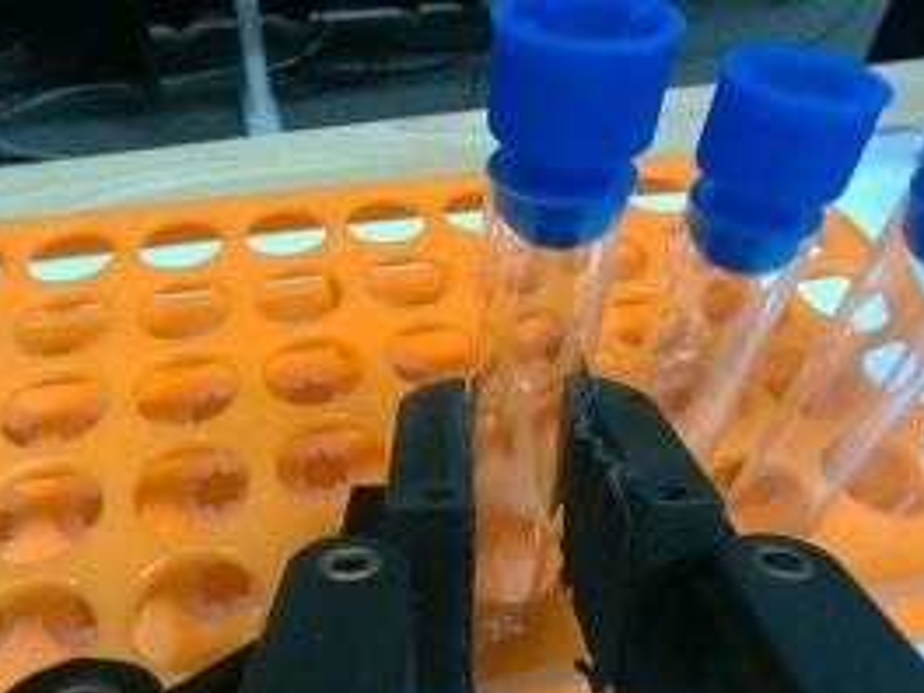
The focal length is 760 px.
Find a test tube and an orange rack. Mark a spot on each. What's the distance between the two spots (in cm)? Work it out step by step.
Test tube: at (799, 99), depth ≈ 6.8 cm
Orange rack: at (64, 404), depth ≈ 13.5 cm
Gap across the image ≈ 10.3 cm
Depth gap = 13.5 − 6.8 = 6.7 cm
Straight-line distance = √(gap across the image² + depth gap²) = √(10.3² + 6.7²) = 12.3 cm
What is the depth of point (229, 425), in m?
0.13
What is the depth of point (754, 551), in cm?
7.2
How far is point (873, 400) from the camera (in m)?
0.10
